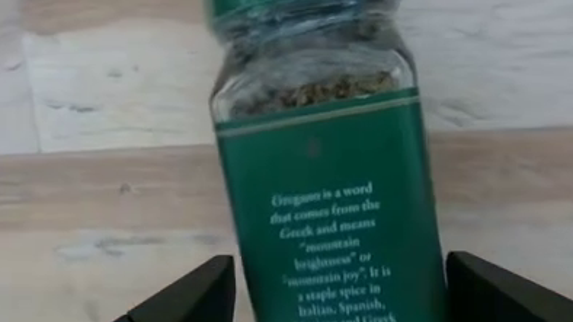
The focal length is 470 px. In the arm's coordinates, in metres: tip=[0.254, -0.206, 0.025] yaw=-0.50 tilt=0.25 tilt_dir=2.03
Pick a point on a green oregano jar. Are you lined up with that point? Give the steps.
Green oregano jar: at (330, 181)
Where the gripper would land: (335, 267)
Offset right in the picture ≈ 0.001 m
Offset up in the picture ≈ 0.023 m
Picture right, in the arm's axes = (cos(yaw), sin(yaw)) = (cos(-0.50), sin(-0.50)) = (0.878, -0.479)
Picture up, in the arm's axes = (-sin(yaw), cos(yaw)) = (0.479, 0.878)
Move = offset right × picture right + offset up × picture up = 0.001 × (0.878, -0.479) + 0.023 × (0.479, 0.878) = (0.012, 0.020) m
New position = tip + move = (0.254, -0.206) + (0.012, 0.020) = (0.266, -0.186) m
Distance to move = √(0.012² + 0.020²) = 0.023 m
Lined up (within 0.02 m)? 0.023 ≥ 0.02, so no
